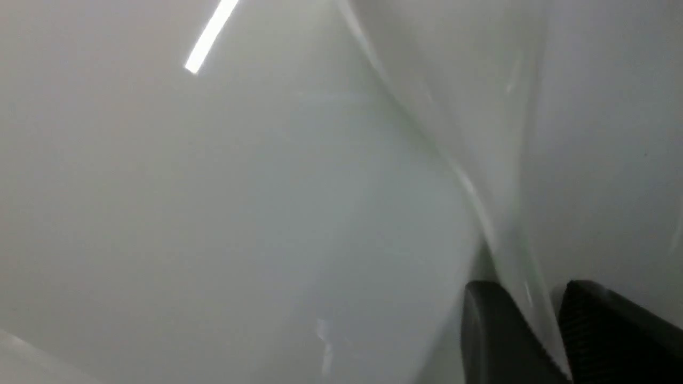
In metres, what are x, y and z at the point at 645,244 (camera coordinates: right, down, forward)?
(0.073, 0.011, 0.117)

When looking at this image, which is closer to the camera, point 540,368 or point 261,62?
point 540,368

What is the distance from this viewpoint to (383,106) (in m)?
0.110

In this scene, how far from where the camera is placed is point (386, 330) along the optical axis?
4.67 inches

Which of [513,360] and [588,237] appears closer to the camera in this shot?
[513,360]

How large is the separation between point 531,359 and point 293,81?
0.076 m

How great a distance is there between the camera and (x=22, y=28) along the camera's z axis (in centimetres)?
10.8

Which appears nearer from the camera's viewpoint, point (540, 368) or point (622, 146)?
point (540, 368)

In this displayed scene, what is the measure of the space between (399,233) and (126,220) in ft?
0.216

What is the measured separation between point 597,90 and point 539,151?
0.019 metres

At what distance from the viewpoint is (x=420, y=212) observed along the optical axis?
116mm

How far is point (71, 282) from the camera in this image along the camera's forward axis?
0.117 meters

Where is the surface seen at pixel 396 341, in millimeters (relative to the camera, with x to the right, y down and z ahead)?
(13, 35, 119)

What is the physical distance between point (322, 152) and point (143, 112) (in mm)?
42

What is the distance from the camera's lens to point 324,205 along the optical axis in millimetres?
119

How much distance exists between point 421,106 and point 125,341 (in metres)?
0.092

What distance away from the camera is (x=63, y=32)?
4.26 inches

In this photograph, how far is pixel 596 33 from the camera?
0.361ft

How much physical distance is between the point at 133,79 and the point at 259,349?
7.1 centimetres

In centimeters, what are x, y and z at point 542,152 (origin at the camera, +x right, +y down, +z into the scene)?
(4.6, -1.1, 11.1)

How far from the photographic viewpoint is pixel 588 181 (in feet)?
0.369
